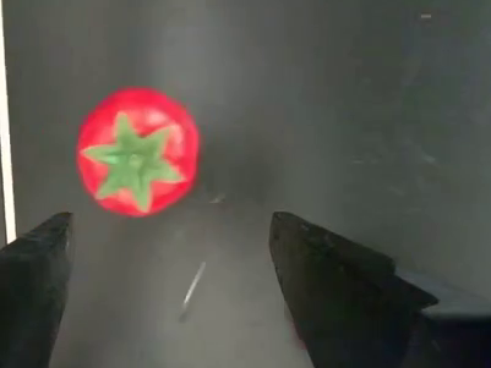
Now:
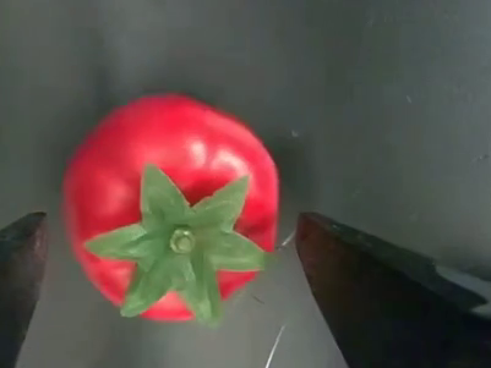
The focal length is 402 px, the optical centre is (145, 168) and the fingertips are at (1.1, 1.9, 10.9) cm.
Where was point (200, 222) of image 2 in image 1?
[144, 149]
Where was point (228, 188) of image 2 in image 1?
[159, 132]
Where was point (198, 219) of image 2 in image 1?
[143, 147]
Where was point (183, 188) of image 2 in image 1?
[137, 129]
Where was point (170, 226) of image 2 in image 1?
[129, 151]
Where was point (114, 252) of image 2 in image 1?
[98, 157]
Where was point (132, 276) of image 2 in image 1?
[106, 173]
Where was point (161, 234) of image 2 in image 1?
[123, 153]
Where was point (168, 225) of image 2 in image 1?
[128, 149]
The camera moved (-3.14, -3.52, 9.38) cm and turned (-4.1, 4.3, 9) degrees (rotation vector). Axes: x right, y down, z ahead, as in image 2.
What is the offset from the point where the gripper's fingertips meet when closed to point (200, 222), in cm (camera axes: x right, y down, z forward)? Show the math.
Match in image 1: (144, 149)
Lens distortion: small
With the camera's turn undone = (144, 149) rotated by (4.1, -4.3, -9) degrees = (109, 123)
Shift in y = 123 - 222 = -99 px
Pixels from centre = 123 - 168 = -45 px
Depth = (focal length × move down - pixels from centre × move ahead) / shift = (402 × (-3.52) - (-45) × 9.38) / (-99) = (-1415.04 - (-422.1)) / (-99) = -992.94 / (-99) = 10.0 cm
Right of the camera = (x - centre x) × depth / focal length = (200 - 145) × 10.0 / 402 = 1.4 cm
Down from the camera = (y - centre y) × depth / focal length = (222 - 168) × 10.0 / 402 = 1.3 cm
Offset = (right, down, depth) - fingertips = (1.4, 1.3, 10.0) - (1.1, 1.9, 10.9) = (0.3, -0.6, -0.9) cm
Between the fingers? yes
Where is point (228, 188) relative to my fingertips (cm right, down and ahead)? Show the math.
Match in image 1: (159, 132)
Lens distortion: small
With the camera's turn undone = (159, 132) rotated by (4.1, -4.3, -9) degrees = (121, 103)
Shift in x = 121 - 228 = -107 px
Pixels from centre = 121 - 145 = -24 px
Depth = (focal length × move right - pixels from centre × move ahead) / shift = (402 × (-3.14) - (-24) × 9.38) / (-107) = (-1262.28 - (-225.12)) / (-107) = -1037.16 / (-107) = 9.7 cm
Right of the camera = (x - centre x) × depth / focal length = (228 - 145) × 9.7 / 402 = 2.0 cm
Down from the camera = (y - centre y) × depth / focal length = (188 - 168) × 9.7 / 402 = 0.5 cm
Offset = (right, down, depth) - fingertips = (2.0, 0.5, 9.7) - (1.1, 1.9, 10.9) = (0.9, -1.4, -1.2) cm
Between the fingers? maybe
